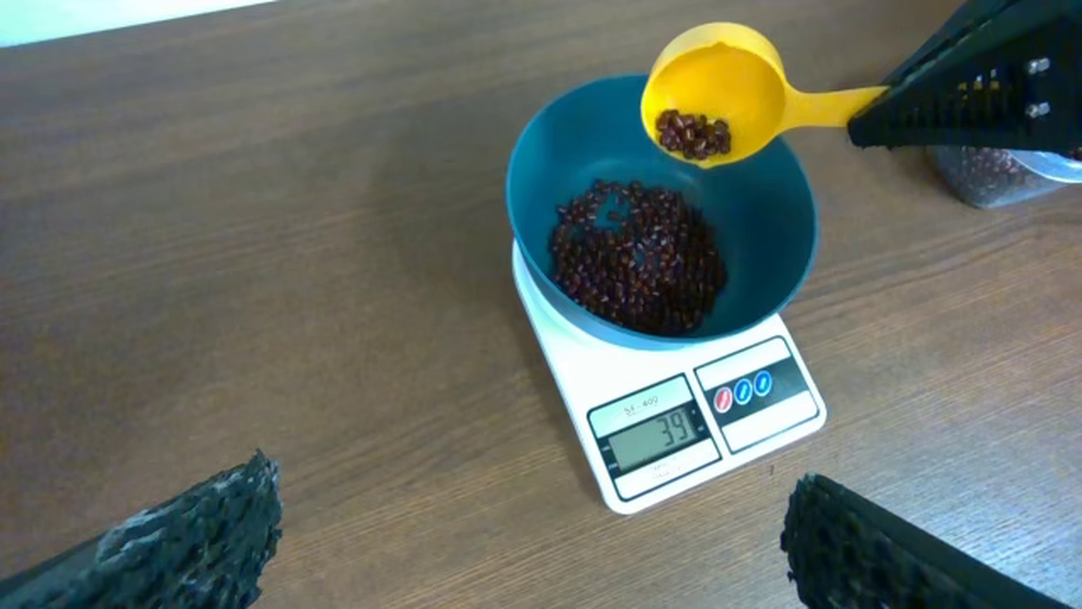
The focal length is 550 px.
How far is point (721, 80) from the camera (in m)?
0.246
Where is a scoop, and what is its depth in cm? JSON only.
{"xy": [719, 73], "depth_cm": 24.4}
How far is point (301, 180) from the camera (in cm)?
40.0
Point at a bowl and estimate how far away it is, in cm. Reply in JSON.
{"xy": [584, 142], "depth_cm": 35.0}
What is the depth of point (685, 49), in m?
0.237
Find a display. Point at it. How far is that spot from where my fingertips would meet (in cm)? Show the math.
Where the fingertips would meet: pixel (536, 499), depth ~ 9.5 cm
Display: pixel (663, 432), depth ~ 32.7 cm
Ahead = object depth - fingertip depth = 32.7 - 9.5 = 23.2 cm
Right of the fingertips ~ 7.3 cm
Down from the fingertips ~ 4.2 cm
Straight-line distance = sqrt(ahead**2 + right**2 + down**2) = sqrt(23.2**2 + 7.3**2 + 4.2**2) = 24.7 cm
